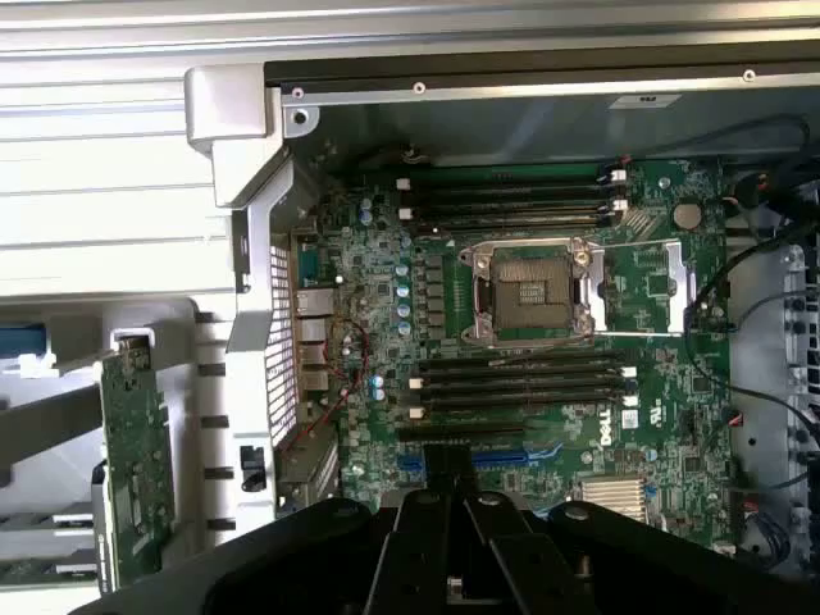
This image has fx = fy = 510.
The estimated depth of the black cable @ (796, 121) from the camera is 272mm.
